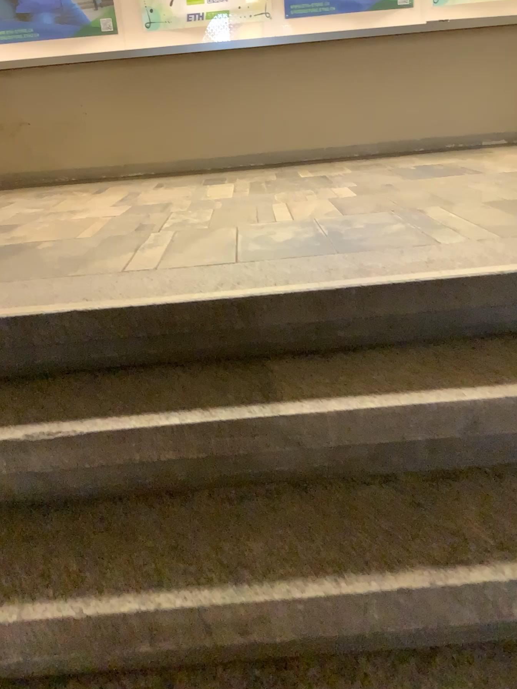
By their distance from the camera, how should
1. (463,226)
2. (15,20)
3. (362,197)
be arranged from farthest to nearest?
(15,20)
(362,197)
(463,226)

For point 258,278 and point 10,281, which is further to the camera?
point 10,281

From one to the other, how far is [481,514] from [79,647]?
2.40ft

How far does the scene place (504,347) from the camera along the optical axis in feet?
4.53

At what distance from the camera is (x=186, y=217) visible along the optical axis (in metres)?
2.42

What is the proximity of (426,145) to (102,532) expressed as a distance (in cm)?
385

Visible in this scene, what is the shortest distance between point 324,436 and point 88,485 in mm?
497

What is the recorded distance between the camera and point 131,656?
3.49ft

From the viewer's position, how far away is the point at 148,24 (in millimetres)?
3943

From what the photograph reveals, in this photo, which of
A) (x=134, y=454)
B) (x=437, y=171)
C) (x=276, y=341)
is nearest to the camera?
(x=134, y=454)

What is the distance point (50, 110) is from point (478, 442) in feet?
12.8

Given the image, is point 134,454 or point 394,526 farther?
point 134,454

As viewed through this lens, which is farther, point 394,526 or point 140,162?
point 140,162

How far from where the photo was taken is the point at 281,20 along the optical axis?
3964 millimetres

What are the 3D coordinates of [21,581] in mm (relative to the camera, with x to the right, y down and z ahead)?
(-402, 402, 1054)

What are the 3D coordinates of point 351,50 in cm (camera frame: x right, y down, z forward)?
(62, -198, 408)

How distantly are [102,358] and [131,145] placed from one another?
3166 mm

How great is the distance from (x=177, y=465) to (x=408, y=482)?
0.46 m

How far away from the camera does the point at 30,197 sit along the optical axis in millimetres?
3618

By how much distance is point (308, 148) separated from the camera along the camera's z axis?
4.27 m

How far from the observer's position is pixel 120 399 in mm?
1281

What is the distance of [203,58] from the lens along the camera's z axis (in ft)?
13.4

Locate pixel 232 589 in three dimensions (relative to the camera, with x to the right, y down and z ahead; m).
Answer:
(-0.04, 0.39, 0.99)
